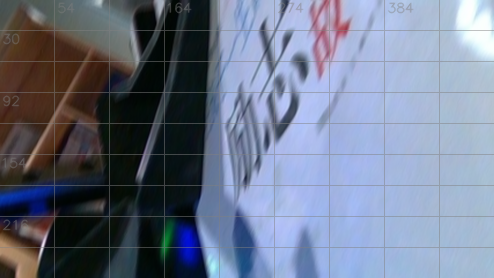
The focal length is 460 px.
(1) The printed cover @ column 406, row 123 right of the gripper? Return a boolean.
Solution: true
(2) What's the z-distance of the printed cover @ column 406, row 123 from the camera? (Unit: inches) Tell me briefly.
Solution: It's about 2.8 in away.
